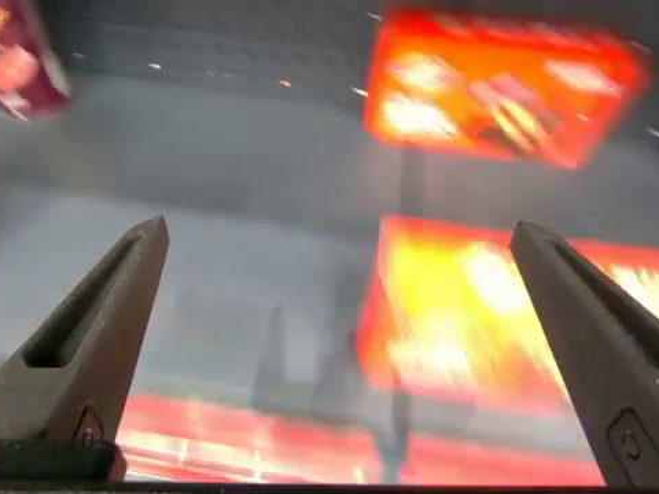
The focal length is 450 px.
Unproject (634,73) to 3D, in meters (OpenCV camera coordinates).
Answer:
(0.261, -0.149, 0.392)

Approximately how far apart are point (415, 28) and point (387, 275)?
24.5cm

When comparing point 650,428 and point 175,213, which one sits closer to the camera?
point 650,428

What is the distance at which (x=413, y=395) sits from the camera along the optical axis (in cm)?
31.2

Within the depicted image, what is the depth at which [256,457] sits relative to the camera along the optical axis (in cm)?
28.1

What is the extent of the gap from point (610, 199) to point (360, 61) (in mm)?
276

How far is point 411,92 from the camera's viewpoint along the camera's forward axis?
0.412m

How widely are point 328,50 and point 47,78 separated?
26.6 cm

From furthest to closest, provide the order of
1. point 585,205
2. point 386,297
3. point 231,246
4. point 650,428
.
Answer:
point 585,205
point 231,246
point 386,297
point 650,428

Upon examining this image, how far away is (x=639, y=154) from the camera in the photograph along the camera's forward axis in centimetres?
47.3

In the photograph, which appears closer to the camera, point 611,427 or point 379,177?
point 611,427

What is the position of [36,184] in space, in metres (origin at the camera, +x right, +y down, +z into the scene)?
(-0.256, -0.055, 0.376)

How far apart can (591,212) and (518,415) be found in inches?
8.97

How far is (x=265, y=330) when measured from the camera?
32.5 cm

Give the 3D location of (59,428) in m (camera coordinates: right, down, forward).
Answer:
(-0.041, 0.028, 0.066)

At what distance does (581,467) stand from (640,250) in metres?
0.217

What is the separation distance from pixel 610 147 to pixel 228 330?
42.6 centimetres

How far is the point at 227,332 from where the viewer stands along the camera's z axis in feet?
1.053

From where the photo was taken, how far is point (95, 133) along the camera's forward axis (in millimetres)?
416

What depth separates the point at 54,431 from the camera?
65 millimetres

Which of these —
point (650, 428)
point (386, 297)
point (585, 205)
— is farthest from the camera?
point (585, 205)

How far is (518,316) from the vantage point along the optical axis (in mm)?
256

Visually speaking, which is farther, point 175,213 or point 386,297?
point 175,213
